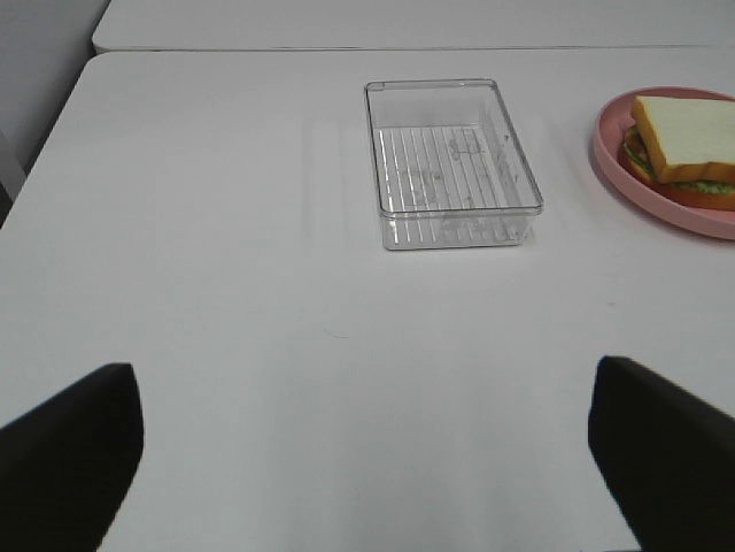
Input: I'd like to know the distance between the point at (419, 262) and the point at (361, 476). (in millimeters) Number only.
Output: 184
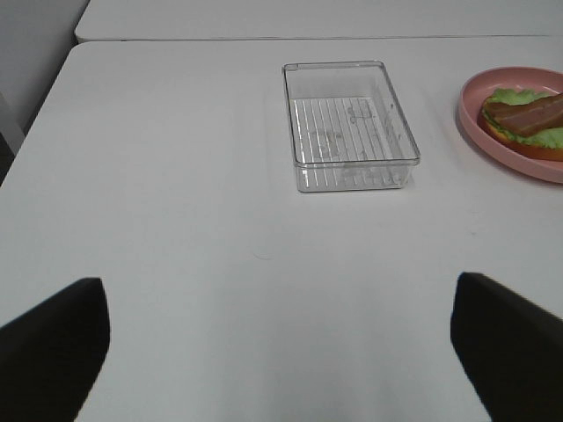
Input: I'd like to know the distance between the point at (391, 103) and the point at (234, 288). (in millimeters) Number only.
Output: 295
